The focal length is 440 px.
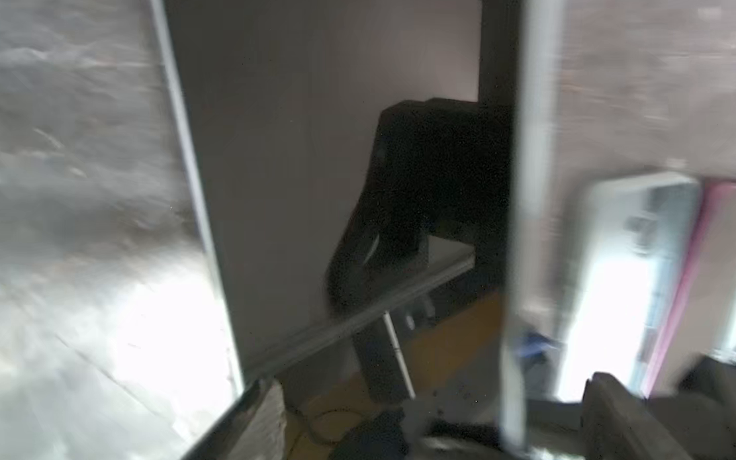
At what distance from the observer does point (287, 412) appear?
0.514ft

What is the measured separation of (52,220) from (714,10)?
0.849 feet

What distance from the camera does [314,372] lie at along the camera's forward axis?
0.155 meters

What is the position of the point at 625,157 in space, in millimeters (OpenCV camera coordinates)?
(119, -31, 188)

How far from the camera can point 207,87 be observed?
10.5cm

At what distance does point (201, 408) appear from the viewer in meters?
0.143

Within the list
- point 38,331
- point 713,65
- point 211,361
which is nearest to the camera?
point 38,331

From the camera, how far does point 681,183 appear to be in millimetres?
218

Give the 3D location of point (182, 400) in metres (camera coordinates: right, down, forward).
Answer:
(-0.049, 0.042, 0.139)

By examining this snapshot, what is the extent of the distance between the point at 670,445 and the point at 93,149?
0.389 feet

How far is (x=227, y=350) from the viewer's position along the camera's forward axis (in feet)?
0.455

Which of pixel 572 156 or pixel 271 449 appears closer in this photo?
pixel 271 449

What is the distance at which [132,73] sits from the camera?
10.0 cm

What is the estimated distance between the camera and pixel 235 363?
0.142 metres

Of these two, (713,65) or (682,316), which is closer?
(713,65)

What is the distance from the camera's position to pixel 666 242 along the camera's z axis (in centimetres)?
23.1

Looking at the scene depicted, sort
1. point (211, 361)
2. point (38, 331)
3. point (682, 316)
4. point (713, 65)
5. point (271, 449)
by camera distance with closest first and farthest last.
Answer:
1. point (271, 449)
2. point (38, 331)
3. point (211, 361)
4. point (713, 65)
5. point (682, 316)

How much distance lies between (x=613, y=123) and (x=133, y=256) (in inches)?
6.97

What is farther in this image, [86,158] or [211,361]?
[211,361]

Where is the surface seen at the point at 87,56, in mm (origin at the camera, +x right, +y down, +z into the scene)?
(-56, -34, 96)

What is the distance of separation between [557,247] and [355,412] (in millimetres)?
102

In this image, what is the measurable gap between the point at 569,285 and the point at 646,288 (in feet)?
0.231
